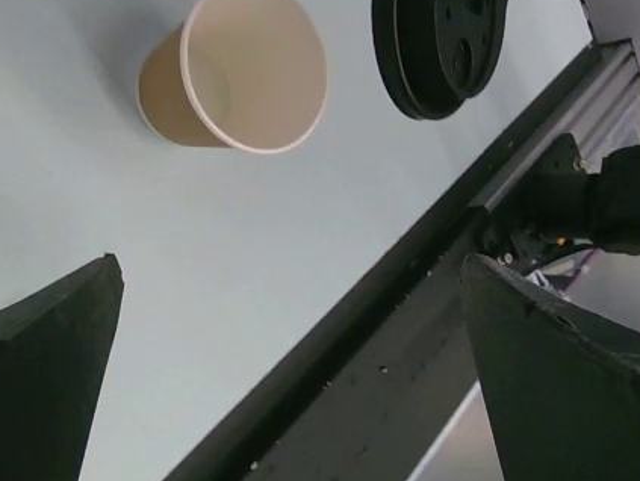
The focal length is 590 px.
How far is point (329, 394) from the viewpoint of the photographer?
441mm

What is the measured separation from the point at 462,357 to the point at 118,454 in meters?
0.31

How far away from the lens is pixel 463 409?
537 mm

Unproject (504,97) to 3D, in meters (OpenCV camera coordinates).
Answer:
(0.182, -0.142, 0.583)

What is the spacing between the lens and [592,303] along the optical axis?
69.0 centimetres

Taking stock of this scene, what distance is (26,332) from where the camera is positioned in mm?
97

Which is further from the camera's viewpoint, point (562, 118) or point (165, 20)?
point (562, 118)

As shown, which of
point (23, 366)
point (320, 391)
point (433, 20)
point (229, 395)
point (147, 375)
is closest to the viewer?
point (23, 366)

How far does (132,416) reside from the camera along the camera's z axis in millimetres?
349

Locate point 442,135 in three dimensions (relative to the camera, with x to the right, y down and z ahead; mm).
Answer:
(108, -94, 524)

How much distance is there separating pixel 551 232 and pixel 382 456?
0.27 m

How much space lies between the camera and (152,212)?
354mm

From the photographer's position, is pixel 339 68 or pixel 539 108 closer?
pixel 339 68

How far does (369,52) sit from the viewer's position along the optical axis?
466 mm

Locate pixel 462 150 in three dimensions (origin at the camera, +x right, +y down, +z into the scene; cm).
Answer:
(13.0, -8.3, 54.2)

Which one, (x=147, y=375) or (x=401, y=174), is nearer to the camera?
(x=147, y=375)

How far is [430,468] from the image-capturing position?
0.51 meters

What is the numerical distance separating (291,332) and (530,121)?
0.37 m

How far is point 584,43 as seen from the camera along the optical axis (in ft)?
2.25

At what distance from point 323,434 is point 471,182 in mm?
271

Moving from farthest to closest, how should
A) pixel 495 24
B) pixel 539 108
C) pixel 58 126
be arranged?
pixel 539 108 > pixel 58 126 > pixel 495 24

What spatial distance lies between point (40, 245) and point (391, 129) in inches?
11.21
